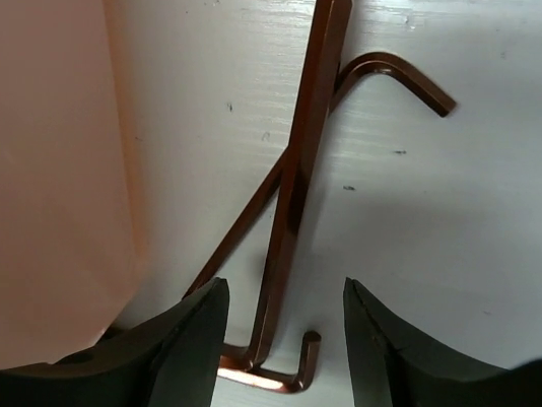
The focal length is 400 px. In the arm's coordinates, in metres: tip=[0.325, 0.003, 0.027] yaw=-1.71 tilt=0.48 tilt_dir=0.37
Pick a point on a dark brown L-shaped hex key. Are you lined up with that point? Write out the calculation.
Dark brown L-shaped hex key: at (323, 90)
Spot straight below the gripper: (297, 265)
Offset right in the image ≈ 0.011 m
Offset up in the image ≈ 0.069 m
Image right, in the arm's axes = (cos(yaw), sin(yaw)) = (cos(-1.71), sin(-1.71)) = (-0.139, -0.990)
Image up, in the arm's axes = (-sin(yaw), cos(yaw)) = (0.990, -0.139)
Move = offset right × image right + offset up × image up = 0.011 × (-0.139, -0.990) + 0.069 × (0.990, -0.139) = (0.067, -0.020) m
New position = tip + move = (0.325, 0.003) + (0.067, -0.020) = (0.392, -0.017) m
Length of the move = √(0.067² + (-0.020)²) = 0.070 m
Lined up (within 0.02 m)? 0.070 ≥ 0.02, so no
